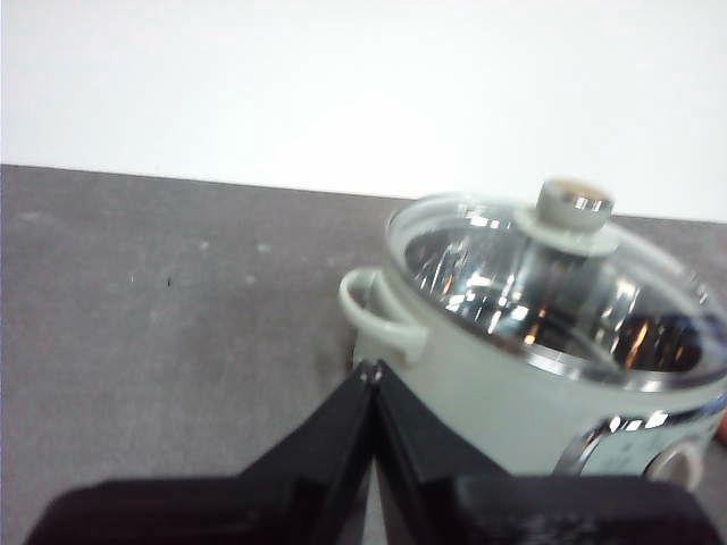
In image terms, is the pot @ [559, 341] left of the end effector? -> No
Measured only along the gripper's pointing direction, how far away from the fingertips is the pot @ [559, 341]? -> 286 mm ahead.
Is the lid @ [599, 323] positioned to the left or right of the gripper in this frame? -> Right, as far as I can tell.
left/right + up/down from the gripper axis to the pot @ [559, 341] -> Shift 163 mm right and 141 mm down.
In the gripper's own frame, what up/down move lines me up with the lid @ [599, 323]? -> You'd move 120 mm down.
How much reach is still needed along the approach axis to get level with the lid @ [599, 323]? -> Still 279 mm.
